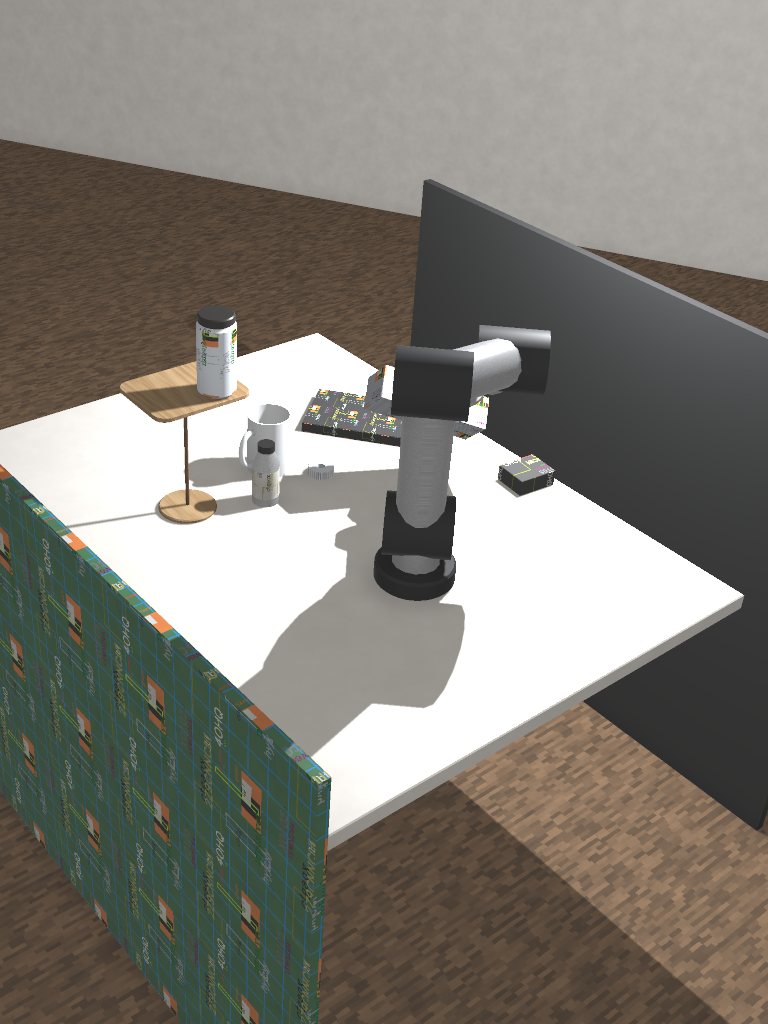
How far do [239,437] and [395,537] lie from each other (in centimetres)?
55.5

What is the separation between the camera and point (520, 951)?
2.446 m

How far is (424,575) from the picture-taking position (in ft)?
6.875

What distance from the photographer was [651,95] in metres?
4.941

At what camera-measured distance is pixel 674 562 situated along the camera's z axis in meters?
2.229

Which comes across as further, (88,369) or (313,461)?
(88,369)

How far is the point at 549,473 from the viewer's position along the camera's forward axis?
7.835 ft

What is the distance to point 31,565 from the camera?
2119 mm

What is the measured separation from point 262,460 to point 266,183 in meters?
3.674

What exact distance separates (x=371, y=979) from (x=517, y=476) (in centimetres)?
94.8

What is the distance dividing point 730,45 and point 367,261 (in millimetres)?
1540

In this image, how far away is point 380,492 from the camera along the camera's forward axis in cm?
235.4

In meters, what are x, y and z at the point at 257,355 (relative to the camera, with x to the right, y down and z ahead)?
(-0.267, -0.330, 2.765)

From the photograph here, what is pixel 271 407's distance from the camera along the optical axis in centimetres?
237.4

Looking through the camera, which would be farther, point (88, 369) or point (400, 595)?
point (88, 369)

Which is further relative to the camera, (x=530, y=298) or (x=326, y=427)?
(x=530, y=298)

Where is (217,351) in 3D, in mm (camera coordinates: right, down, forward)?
(-262, -253, 2066)
